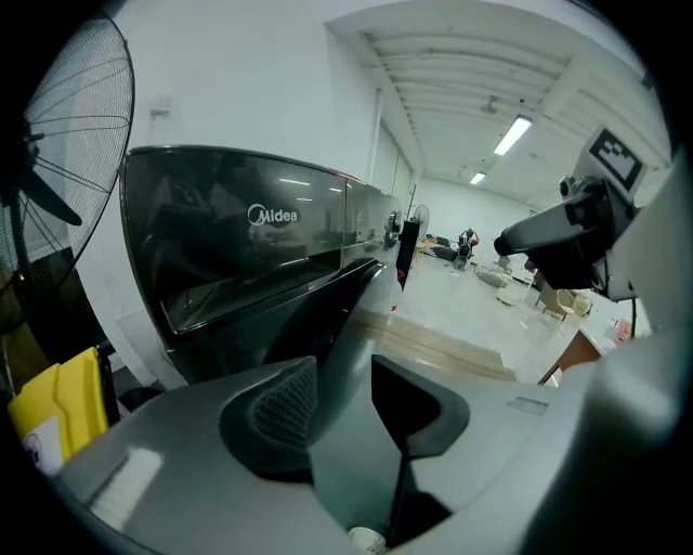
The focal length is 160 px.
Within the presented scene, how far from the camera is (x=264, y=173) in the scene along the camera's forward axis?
0.338 feet

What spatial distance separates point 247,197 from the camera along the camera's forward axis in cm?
9.9

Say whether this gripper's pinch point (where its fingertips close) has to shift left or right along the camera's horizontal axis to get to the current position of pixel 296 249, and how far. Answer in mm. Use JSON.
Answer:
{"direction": "left", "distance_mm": 56}

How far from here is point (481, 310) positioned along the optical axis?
203.2cm

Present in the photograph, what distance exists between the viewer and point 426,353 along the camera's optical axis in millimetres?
1155

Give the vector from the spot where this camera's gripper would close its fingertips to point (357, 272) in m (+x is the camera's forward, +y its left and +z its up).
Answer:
(0.164, -0.013, 0.059)

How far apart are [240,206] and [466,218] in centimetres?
622.7

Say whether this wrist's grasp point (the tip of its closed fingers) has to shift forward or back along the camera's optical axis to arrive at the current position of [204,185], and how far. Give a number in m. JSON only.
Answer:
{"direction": "back", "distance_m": 0.037}

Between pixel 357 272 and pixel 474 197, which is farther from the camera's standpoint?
pixel 474 197

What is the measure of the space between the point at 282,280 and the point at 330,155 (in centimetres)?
137.7

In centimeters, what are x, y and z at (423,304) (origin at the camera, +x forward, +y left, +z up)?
(209.1, -106.7, -38.2)

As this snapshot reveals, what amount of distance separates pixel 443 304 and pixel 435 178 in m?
4.60

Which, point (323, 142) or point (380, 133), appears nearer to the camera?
point (323, 142)

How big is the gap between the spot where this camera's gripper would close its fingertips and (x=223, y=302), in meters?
0.11

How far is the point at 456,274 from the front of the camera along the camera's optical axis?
11.488 feet

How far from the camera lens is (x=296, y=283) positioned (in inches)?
6.64

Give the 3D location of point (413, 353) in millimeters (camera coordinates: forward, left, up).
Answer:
(1150, -524, -606)

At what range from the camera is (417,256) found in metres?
4.58

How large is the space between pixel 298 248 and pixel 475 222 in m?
6.26

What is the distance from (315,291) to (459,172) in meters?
5.79

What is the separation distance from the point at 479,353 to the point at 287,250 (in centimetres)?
179.2

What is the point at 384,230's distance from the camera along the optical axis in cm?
35.8

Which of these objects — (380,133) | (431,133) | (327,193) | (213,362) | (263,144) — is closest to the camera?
(213,362)

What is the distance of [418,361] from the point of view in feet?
3.54

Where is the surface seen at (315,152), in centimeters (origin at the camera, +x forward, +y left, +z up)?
(99.0, 21.3, 87.9)

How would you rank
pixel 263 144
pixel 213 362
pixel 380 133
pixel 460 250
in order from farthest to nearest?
pixel 460 250 → pixel 380 133 → pixel 263 144 → pixel 213 362

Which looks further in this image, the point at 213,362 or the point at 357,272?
the point at 357,272
